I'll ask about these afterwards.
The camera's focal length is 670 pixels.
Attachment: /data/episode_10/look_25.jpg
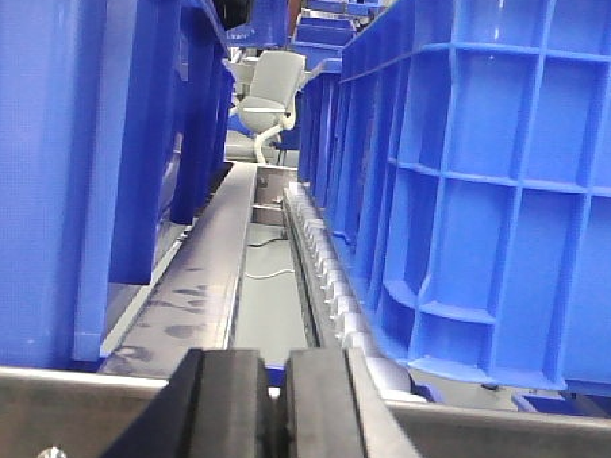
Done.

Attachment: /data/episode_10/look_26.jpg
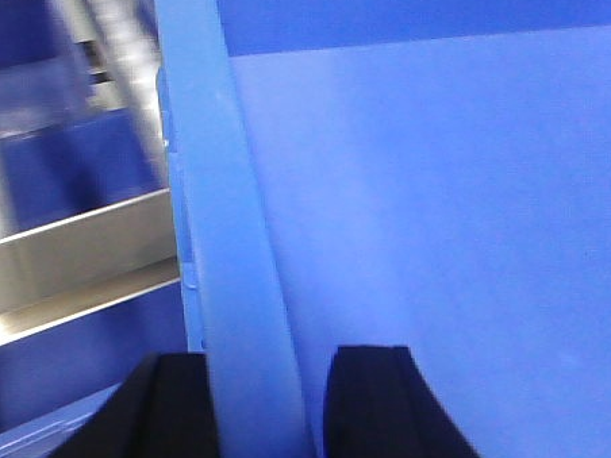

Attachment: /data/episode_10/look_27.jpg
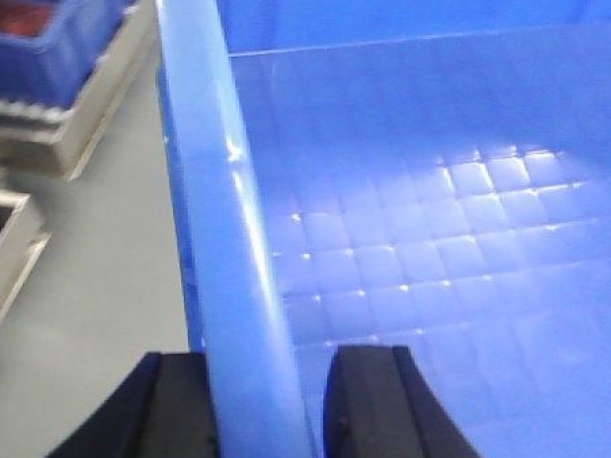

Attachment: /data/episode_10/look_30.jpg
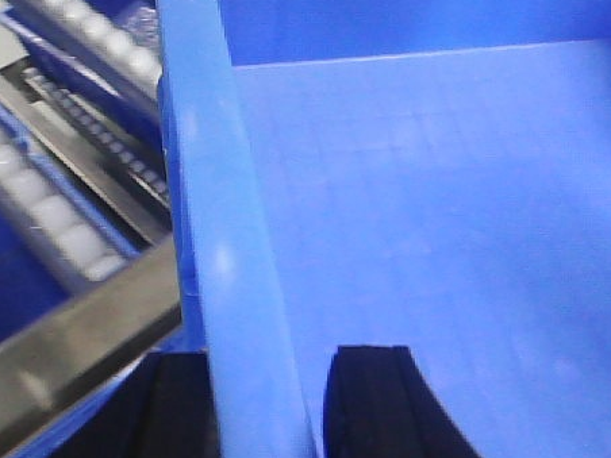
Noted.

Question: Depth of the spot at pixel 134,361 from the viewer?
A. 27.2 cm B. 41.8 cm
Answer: B

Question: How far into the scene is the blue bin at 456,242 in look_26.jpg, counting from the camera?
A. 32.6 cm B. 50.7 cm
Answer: A

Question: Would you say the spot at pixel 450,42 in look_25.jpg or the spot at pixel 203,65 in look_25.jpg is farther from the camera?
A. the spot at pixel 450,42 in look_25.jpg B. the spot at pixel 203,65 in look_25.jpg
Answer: B

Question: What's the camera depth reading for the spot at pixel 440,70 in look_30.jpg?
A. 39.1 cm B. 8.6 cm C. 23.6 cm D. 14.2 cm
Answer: A

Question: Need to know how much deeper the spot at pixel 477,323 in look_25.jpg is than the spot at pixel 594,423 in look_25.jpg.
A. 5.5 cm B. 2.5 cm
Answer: A

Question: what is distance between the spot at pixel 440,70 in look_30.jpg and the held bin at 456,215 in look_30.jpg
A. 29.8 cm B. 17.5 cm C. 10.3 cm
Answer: C

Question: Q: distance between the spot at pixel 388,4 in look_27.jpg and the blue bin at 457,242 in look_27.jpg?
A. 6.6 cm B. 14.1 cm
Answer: B

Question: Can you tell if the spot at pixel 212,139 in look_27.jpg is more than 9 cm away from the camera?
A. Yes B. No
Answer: A

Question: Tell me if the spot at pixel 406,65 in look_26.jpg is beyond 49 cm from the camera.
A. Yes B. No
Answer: B

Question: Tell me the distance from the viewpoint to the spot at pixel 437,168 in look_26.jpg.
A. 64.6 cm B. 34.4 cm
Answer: B

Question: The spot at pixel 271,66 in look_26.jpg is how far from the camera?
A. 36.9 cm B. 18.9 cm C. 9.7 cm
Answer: A

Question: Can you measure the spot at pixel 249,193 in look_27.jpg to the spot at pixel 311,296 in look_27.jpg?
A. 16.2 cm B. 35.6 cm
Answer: A

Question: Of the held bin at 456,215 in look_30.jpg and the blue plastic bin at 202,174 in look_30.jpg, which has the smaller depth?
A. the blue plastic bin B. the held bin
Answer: A

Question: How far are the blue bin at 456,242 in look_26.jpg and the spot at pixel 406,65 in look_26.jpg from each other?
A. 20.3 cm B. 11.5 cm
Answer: B

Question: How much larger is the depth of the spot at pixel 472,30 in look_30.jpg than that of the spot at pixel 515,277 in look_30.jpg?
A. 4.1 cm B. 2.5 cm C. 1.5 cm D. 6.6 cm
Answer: D

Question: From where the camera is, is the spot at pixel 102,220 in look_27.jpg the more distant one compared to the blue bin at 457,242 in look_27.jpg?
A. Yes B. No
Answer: A

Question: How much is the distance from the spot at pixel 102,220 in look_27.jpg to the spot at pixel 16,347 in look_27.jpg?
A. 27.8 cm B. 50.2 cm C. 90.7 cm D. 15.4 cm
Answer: A

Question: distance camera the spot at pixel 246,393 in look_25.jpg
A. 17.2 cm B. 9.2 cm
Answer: B

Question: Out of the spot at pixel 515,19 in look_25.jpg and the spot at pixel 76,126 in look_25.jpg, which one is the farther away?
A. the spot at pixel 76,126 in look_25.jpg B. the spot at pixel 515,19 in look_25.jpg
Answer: B

